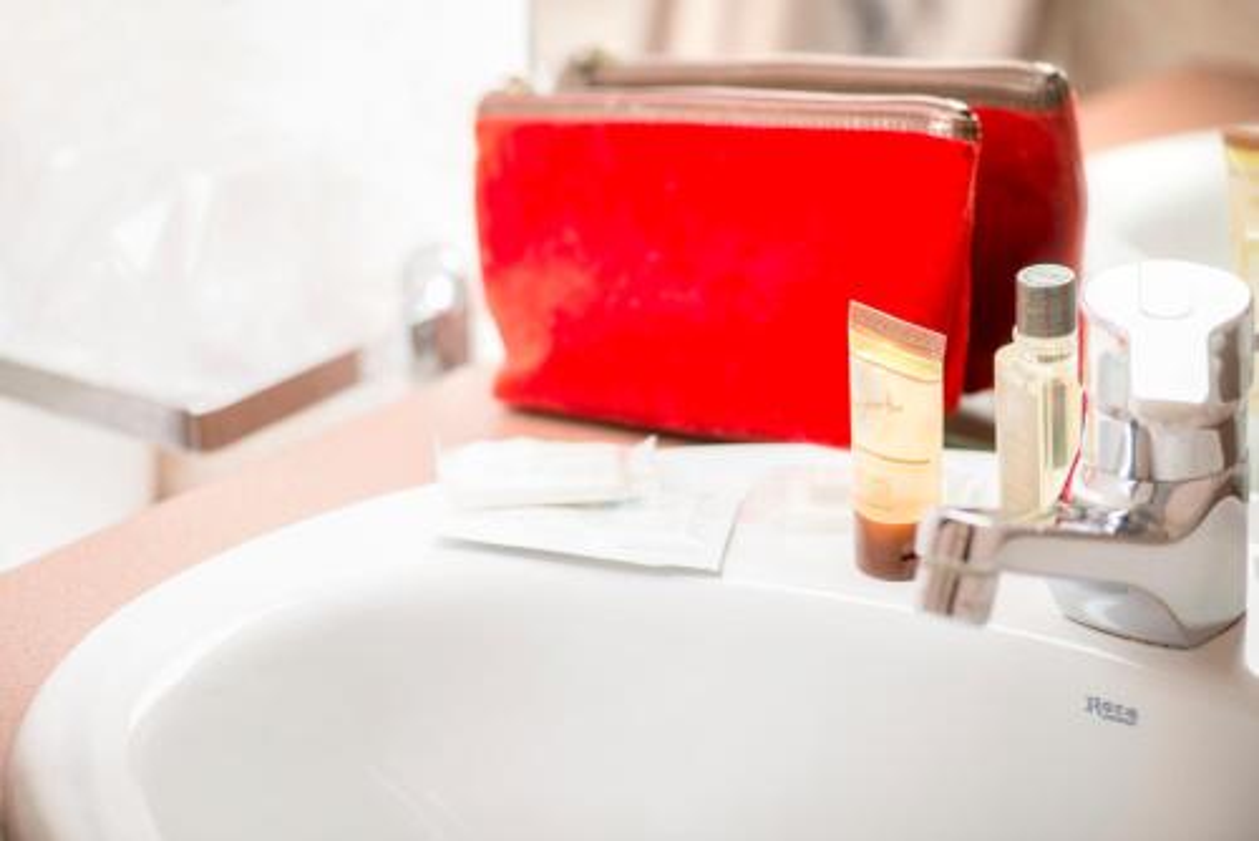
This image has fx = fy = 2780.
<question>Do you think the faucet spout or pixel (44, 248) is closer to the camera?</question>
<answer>The faucet spout is the nearer one.</answer>
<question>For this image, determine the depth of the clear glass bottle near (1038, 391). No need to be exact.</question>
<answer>The depth is 88 cm.</answer>
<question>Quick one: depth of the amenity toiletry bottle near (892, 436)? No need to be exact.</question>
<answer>Approximately 90 cm.</answer>
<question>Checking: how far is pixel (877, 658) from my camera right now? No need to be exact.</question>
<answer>Around 90 cm.</answer>
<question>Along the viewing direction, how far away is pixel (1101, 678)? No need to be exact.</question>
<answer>87 cm.</answer>
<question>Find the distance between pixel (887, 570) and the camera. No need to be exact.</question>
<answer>91 cm or so.</answer>
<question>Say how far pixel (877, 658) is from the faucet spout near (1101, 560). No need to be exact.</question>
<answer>Close to 10 cm.</answer>
